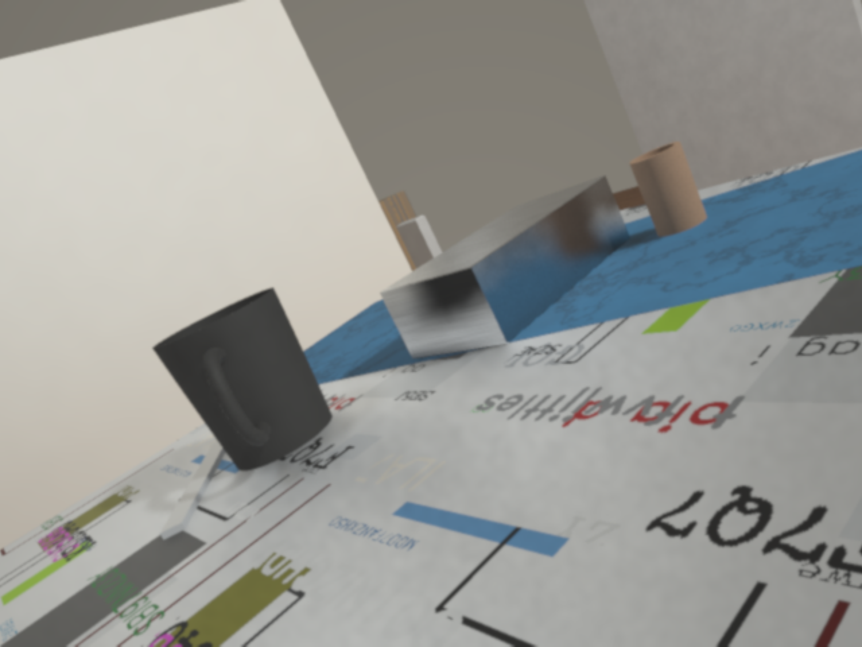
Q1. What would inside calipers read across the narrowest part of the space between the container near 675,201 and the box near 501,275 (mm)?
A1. 31 mm.

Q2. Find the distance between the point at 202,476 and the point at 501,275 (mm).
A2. 261 mm.

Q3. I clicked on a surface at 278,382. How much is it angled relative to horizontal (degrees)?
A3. 86 deg.

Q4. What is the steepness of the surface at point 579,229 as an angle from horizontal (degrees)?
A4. 90 deg.

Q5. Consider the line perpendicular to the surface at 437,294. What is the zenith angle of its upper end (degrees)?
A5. 90 deg.

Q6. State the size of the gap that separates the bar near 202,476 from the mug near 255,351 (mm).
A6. 19 mm.

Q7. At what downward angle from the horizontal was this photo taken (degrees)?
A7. 12 deg.

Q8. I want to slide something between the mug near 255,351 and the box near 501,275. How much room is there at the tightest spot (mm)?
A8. 76 mm.

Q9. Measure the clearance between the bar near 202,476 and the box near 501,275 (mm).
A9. 167 mm.

